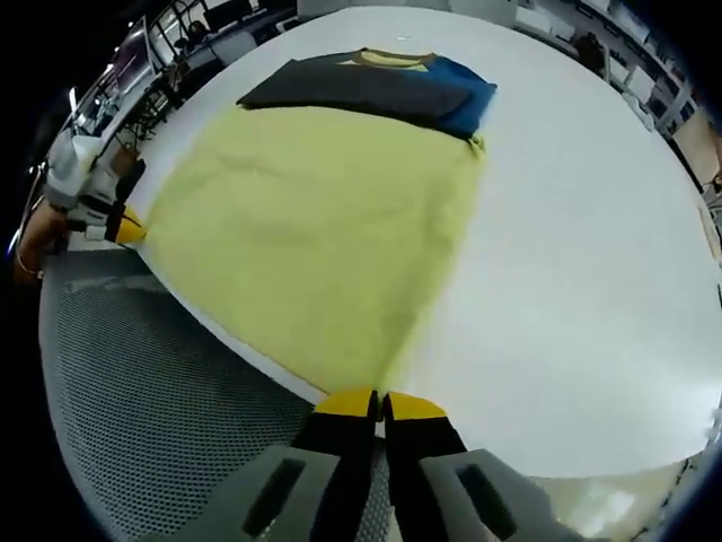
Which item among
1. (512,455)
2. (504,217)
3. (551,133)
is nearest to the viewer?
(512,455)

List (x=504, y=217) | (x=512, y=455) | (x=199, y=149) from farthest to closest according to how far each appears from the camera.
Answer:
(x=199, y=149), (x=504, y=217), (x=512, y=455)

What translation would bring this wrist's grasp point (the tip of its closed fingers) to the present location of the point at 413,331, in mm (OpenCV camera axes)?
(13, -25, 18)

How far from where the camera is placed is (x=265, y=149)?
0.637ft

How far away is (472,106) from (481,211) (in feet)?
0.468

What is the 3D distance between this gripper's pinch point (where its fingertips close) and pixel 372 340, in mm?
28

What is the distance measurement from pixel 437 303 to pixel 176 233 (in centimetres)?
26.6

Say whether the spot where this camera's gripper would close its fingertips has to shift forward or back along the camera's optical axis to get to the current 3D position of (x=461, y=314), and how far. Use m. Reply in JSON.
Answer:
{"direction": "forward", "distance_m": 0.020}

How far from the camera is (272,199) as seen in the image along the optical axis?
0.577 feet

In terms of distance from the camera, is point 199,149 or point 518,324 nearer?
point 518,324

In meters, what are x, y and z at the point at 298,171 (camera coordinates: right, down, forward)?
(-0.066, -0.096, 0.181)

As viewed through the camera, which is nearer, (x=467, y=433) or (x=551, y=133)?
(x=467, y=433)

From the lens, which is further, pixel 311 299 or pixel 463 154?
pixel 463 154

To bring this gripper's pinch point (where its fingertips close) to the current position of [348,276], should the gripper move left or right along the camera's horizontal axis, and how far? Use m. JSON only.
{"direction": "left", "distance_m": 0.029}

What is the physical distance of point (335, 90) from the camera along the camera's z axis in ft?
0.697

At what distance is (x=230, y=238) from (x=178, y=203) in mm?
123

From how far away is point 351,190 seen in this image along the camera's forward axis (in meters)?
0.171

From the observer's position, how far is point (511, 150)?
18.0 centimetres

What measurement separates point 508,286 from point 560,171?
15.8 centimetres

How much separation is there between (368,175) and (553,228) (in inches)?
6.39

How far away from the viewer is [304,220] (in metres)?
0.167

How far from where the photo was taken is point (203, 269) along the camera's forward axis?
0.171m

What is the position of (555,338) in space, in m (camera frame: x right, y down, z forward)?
(0.134, 0.041, 0.136)

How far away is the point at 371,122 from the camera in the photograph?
19.5cm

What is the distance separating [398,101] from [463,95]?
7.9 cm

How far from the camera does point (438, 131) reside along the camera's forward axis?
0.616 ft

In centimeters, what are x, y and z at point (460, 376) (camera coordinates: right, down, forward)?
(5.5, 6.0, 13.8)
